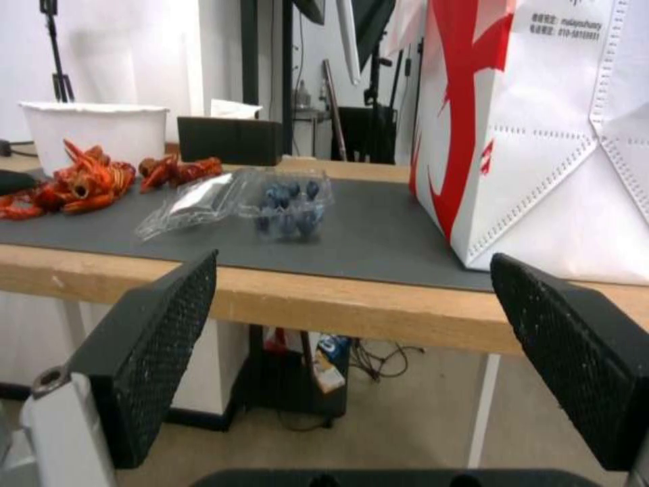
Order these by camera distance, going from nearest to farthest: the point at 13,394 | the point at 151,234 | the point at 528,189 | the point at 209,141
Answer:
the point at 528,189, the point at 151,234, the point at 209,141, the point at 13,394

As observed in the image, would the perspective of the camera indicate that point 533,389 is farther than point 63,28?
Yes

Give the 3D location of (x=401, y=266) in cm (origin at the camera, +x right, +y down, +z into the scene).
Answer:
(7.0, 1.5, 30.4)

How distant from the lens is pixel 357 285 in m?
0.273

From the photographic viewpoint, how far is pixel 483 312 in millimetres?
241

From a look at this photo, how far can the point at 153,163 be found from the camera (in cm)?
55.8

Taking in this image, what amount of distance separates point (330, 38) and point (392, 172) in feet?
7.609

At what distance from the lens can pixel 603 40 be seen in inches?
9.80

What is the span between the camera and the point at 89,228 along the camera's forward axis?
362mm

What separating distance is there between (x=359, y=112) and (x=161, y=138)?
2.427 metres

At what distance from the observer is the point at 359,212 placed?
1.504 feet

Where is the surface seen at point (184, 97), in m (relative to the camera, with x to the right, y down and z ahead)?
(-0.380, -0.295, 0.871)

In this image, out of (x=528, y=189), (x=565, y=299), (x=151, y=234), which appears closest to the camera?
(x=565, y=299)

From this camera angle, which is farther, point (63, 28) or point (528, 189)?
point (63, 28)

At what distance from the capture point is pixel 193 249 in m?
0.323

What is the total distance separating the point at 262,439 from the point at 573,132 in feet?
3.681

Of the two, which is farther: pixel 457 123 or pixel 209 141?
pixel 209 141

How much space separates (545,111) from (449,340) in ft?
0.531

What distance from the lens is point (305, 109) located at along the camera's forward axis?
6.586 feet

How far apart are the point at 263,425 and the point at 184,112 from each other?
2.716 feet

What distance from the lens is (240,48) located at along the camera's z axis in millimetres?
1074

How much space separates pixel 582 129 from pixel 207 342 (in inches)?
42.76

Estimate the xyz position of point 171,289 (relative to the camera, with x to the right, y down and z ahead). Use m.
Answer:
(-0.043, 0.009, 0.090)
